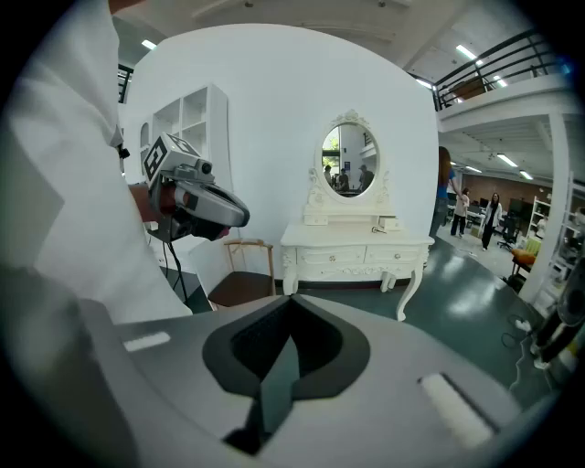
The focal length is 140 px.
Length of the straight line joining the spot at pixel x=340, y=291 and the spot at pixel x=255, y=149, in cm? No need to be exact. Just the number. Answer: 164
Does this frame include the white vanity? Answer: Yep.
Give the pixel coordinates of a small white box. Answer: x=387, y=223
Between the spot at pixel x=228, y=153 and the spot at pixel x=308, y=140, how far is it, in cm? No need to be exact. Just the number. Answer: 71
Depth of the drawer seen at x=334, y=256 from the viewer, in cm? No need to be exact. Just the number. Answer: 80
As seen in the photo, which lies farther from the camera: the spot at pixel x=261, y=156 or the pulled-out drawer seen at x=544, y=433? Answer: Can't see any pulled-out drawer.
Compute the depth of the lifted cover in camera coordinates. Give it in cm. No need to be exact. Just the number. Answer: Not found.
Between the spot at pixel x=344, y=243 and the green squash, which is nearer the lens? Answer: Green squash not visible.
